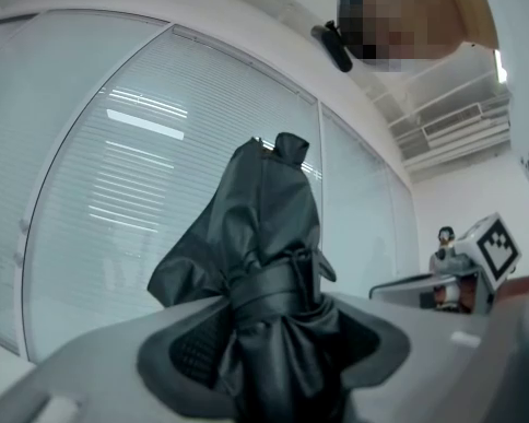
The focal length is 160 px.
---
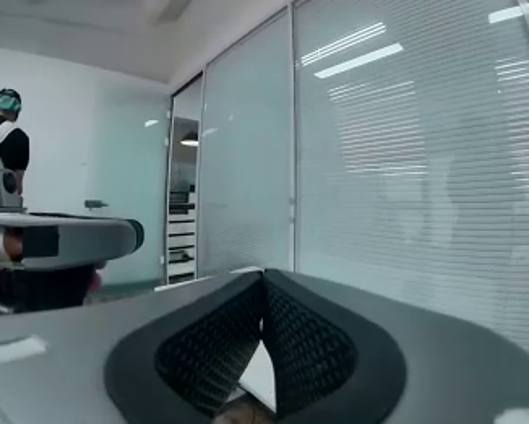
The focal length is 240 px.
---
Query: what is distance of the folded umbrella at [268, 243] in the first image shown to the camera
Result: I'd say 7.9 cm.
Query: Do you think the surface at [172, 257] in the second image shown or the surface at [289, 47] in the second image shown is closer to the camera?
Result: Looks like the surface at [289, 47] in the second image shown.
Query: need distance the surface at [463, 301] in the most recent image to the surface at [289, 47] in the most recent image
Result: Roughly 162.7 cm.
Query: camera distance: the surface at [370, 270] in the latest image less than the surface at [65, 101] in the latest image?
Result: yep
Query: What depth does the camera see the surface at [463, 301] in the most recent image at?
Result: Close to 81.7 cm.
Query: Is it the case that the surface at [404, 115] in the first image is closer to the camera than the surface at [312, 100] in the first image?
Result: nope
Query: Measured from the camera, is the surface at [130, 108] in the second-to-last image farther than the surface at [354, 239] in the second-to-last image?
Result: nope
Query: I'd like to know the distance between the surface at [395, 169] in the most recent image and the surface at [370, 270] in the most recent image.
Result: ~46.9 cm
